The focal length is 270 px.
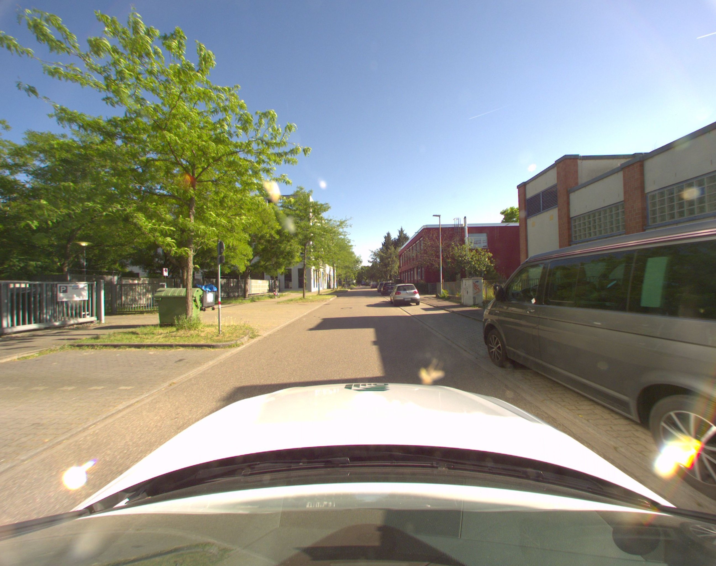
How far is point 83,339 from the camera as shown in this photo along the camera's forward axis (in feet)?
23.5

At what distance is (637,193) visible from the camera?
26.0ft

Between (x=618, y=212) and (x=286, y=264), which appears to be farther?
(x=286, y=264)

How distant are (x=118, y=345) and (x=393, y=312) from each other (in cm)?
1091

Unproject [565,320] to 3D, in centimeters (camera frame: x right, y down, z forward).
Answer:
(239, 46, 317)

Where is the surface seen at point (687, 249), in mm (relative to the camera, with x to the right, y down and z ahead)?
(2451, -237, 2021)

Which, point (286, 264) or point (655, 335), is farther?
point (286, 264)

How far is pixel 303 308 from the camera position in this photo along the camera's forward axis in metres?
18.2

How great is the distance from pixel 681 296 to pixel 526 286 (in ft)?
6.62

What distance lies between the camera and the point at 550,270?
3.55m

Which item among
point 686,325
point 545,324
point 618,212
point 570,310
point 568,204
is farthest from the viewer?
point 568,204

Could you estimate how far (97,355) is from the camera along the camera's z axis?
20.5 ft

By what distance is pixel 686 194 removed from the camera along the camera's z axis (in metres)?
6.99

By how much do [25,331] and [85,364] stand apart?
6.20 meters

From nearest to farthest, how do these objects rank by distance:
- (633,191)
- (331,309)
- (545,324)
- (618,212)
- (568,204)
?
1. (545,324)
2. (633,191)
3. (618,212)
4. (568,204)
5. (331,309)

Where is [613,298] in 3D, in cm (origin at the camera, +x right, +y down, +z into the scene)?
(241, 16, 257)

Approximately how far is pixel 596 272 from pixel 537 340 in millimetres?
1230

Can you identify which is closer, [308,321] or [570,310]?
[570,310]

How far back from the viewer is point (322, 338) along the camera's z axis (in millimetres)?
7549

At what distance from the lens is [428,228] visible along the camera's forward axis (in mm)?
34929

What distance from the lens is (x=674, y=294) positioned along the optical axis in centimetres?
207

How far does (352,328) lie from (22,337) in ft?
31.5

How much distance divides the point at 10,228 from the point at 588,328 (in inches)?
999
